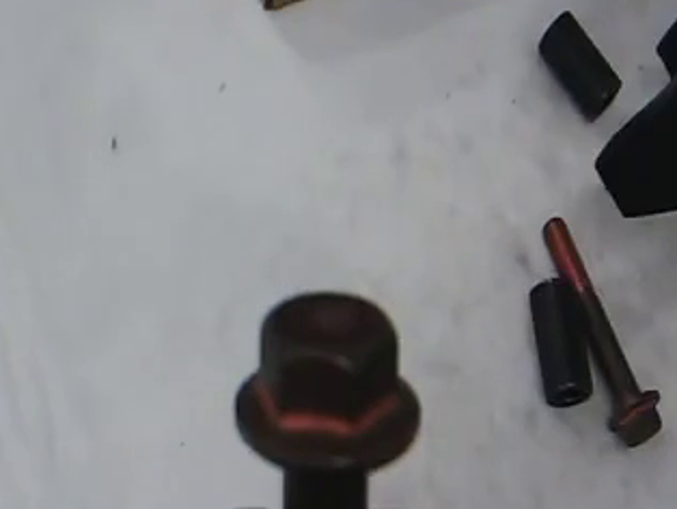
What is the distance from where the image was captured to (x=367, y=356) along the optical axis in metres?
0.098

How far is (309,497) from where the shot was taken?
3.90 inches

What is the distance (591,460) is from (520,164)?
0.378 ft

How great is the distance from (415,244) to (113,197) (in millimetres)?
110

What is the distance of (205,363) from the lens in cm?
35.5

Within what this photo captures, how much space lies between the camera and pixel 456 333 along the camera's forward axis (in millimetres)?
373

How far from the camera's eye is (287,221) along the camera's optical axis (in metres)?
0.383

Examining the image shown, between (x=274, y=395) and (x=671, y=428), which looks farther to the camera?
(x=671, y=428)

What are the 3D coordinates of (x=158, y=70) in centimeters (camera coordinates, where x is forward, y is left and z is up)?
(40.3, 6.8, 7.0)

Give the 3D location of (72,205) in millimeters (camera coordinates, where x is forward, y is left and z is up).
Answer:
(373, 94, 17)

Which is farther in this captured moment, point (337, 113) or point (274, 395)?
point (337, 113)

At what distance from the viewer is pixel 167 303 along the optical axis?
36.2 centimetres

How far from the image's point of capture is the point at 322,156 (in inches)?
15.66

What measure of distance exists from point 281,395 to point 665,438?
29.7 centimetres

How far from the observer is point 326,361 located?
9.7 centimetres

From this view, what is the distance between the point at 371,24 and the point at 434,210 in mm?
83
